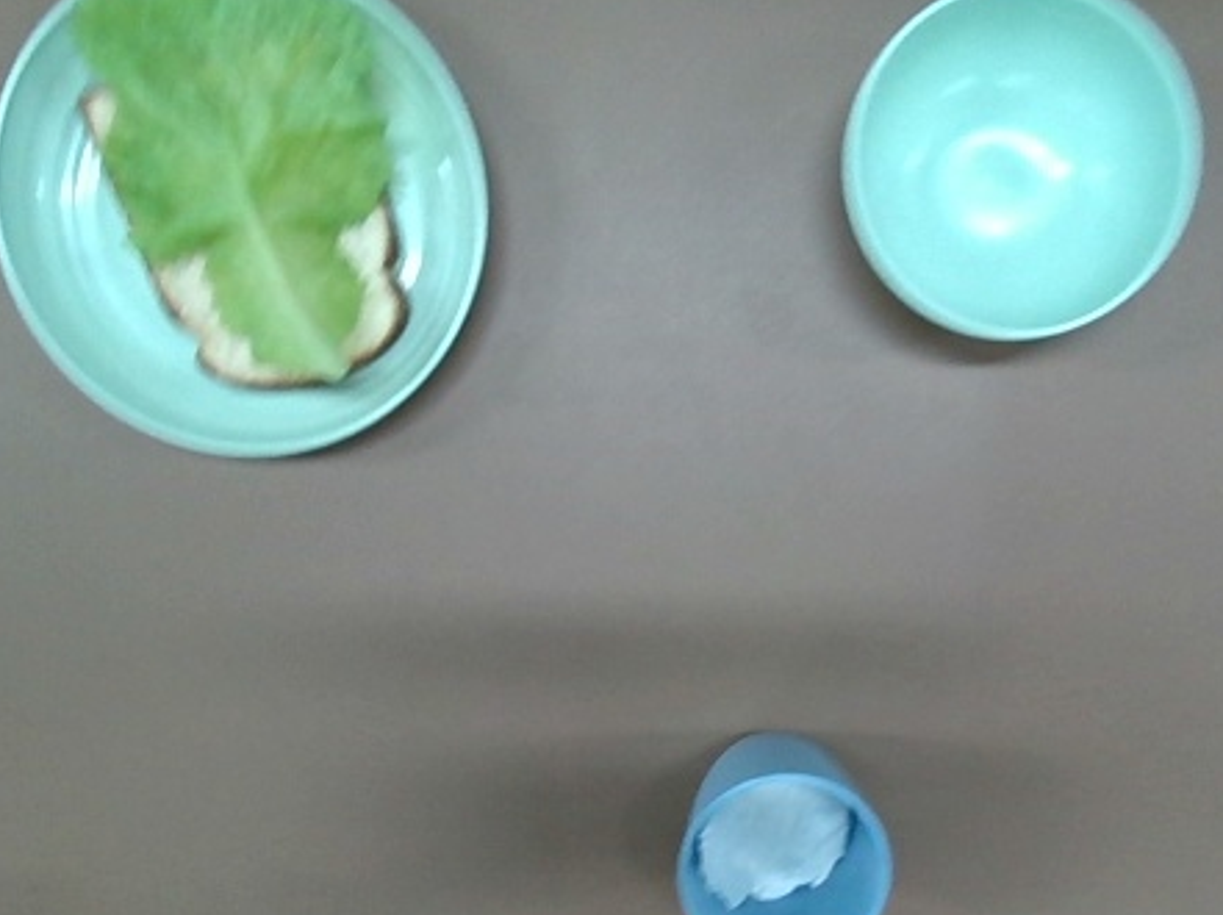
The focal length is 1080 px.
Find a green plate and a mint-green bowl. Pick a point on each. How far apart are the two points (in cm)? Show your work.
Green plate: pixel (81, 286), depth ≈ 44.4 cm
Mint-green bowl: pixel (1024, 120), depth ≈ 44.5 cm
Difference across the image ≈ 39.9 cm
Depth difference = 44.5 - 44.4 = 0.1 cm
Distance = √(difference across the image² + depth difference²) = √(39.9² + 0.1²) = 39.9 cm
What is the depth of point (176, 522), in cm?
47.5
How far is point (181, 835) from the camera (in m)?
0.50
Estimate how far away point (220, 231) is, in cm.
42.1
